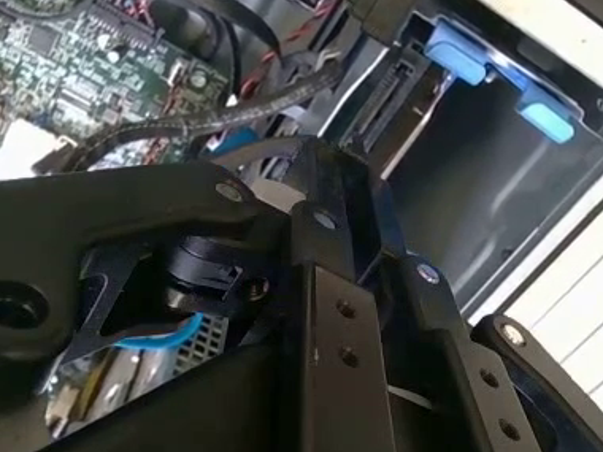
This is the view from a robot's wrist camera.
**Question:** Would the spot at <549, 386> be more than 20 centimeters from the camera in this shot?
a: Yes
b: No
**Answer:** b

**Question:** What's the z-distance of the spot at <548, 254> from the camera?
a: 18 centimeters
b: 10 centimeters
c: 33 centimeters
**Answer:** a

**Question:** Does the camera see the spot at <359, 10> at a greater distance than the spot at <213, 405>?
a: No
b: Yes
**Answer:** b

